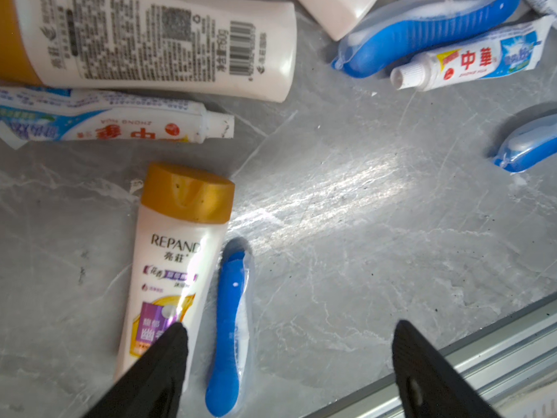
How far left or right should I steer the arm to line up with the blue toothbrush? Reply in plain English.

Approximately 3.5cm left.

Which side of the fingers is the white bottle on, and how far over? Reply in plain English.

Looks like 5.6cm left.

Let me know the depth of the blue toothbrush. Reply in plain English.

That's 16.1cm.

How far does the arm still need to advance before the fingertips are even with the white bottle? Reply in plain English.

About 4.0cm, forward only.

